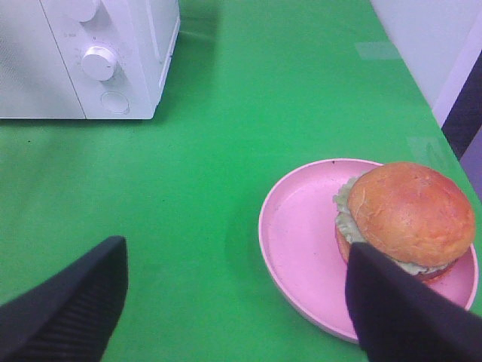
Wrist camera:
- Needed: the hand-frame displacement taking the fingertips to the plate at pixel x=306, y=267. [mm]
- 71 millimeters to the right, 160 millimeters down and 220 millimeters forward.
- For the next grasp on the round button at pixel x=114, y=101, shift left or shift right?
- Left.
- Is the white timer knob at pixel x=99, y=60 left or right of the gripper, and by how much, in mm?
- 154 millimeters to the left.
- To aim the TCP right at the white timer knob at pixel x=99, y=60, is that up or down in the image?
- Up.
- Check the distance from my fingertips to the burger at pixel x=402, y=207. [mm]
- 244 millimeters.
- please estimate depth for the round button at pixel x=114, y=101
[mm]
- 493 millimeters.
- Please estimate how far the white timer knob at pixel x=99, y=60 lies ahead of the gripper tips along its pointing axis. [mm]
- 351 millimeters.
